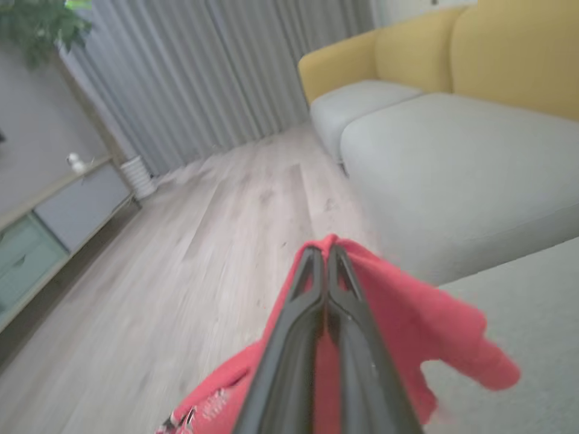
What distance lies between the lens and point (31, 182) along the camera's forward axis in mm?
2216

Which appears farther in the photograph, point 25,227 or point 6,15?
point 6,15

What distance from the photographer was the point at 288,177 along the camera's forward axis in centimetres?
214.1

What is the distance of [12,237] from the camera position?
1622 millimetres

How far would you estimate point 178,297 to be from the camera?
1355 millimetres

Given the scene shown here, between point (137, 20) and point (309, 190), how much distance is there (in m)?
2.767

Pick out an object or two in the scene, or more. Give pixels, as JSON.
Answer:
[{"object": "garment", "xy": [414, 319]}]

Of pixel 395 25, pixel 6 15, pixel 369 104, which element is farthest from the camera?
pixel 6 15

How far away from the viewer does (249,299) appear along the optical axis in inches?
45.31

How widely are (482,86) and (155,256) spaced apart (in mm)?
1880

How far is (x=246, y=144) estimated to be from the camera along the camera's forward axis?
11.827 feet

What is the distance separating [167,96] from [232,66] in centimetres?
79.7

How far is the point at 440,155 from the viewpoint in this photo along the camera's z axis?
0.774 meters

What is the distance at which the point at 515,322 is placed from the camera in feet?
1.028

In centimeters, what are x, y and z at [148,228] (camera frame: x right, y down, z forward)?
(-103.7, 9.0, 229.2)

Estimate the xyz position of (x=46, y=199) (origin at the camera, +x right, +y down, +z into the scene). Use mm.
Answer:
(-1436, -100, 1867)

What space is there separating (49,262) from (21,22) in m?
1.822

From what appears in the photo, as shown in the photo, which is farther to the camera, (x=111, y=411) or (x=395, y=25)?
(x=395, y=25)
